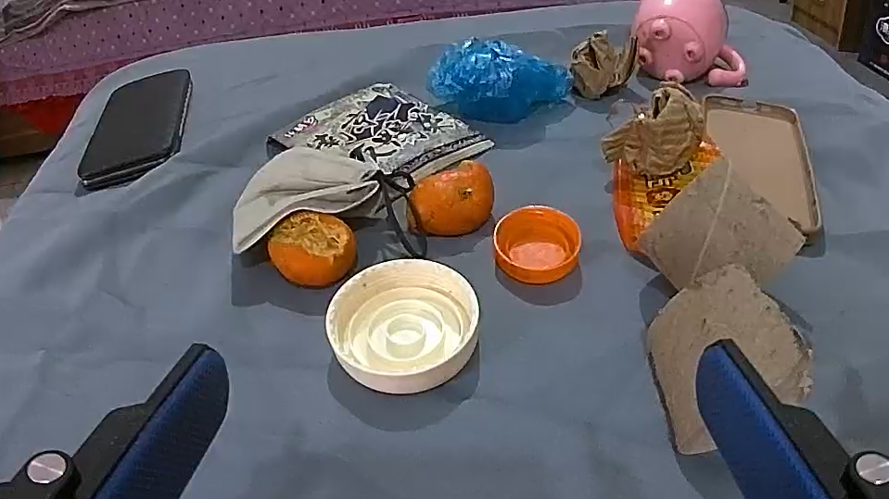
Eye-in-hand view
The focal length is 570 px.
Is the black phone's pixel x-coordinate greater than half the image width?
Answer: no
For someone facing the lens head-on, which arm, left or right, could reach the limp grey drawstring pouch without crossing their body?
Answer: right
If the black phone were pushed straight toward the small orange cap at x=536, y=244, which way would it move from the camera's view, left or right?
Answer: right
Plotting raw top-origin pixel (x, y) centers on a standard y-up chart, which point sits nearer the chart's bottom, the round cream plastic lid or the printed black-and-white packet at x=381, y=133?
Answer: the printed black-and-white packet
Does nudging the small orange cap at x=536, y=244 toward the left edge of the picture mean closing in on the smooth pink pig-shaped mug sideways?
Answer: no
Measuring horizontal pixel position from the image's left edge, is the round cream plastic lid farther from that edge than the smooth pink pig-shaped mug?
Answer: no
